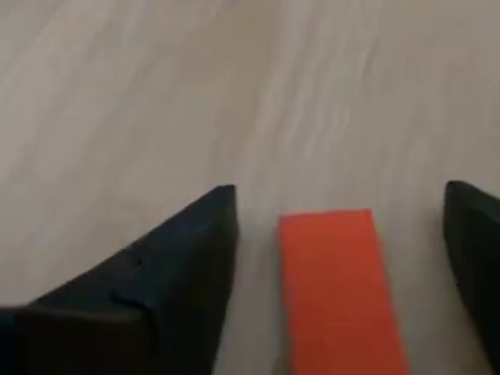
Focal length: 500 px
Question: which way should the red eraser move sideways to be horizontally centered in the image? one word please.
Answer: Left

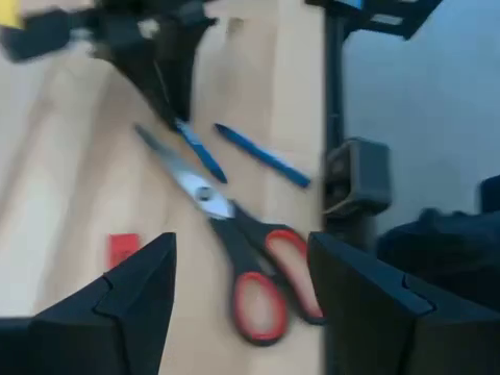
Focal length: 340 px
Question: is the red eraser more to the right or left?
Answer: Left

